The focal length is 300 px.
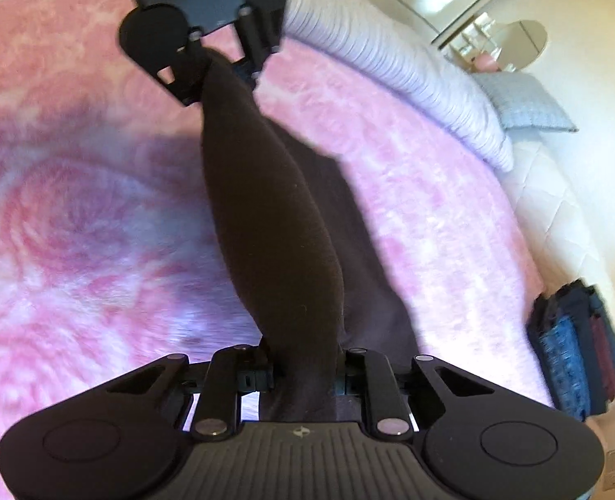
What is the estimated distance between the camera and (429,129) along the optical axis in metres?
0.759

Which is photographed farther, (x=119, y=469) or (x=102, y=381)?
(x=102, y=381)

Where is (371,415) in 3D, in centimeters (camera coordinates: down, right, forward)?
(3.7, 1.5, 6.0)

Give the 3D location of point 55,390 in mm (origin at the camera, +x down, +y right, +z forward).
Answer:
(82, -153, 123)

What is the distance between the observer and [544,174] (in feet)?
3.110

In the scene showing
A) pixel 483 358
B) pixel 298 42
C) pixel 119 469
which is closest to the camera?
pixel 119 469

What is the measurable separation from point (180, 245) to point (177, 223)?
1.9 centimetres

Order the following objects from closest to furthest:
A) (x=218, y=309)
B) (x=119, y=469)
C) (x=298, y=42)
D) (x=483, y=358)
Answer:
(x=119, y=469) → (x=218, y=309) → (x=483, y=358) → (x=298, y=42)

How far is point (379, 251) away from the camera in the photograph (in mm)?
351

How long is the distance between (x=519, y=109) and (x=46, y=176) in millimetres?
1426

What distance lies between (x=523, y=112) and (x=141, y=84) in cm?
132.3

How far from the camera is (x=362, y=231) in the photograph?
1.142 ft

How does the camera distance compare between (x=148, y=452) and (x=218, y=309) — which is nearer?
(x=148, y=452)

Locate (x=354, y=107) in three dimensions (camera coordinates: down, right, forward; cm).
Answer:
(-27.5, 9.1, 54.1)

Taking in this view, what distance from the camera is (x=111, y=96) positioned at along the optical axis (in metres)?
0.250

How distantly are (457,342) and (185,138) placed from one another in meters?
0.410

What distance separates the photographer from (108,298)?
0.564 ft

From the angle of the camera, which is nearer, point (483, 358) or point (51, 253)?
point (51, 253)

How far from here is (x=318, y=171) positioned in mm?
353

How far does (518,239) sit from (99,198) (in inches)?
41.09

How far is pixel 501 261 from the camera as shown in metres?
0.618

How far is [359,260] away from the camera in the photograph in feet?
1.026

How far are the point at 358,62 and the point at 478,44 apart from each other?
1449 mm
